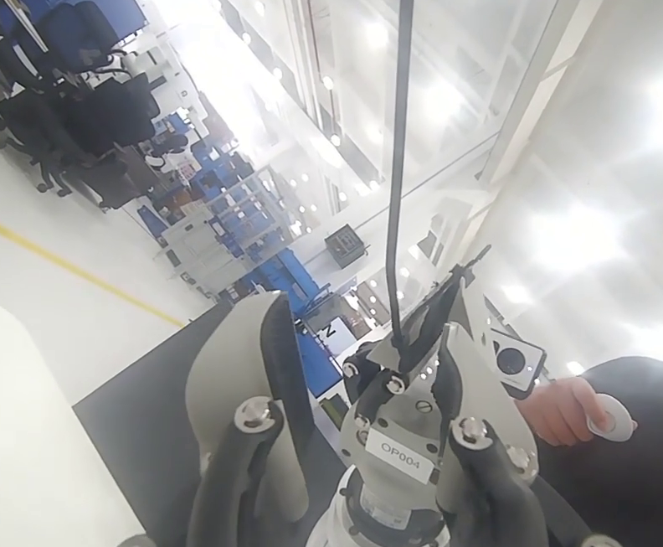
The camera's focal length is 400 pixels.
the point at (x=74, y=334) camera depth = 2181 mm
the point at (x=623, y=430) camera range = 366 mm
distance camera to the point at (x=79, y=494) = 488 mm
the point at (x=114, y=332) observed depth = 2591 mm
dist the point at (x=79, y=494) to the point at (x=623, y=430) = 647 mm
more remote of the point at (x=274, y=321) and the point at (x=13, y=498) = The point at (x=13, y=498)
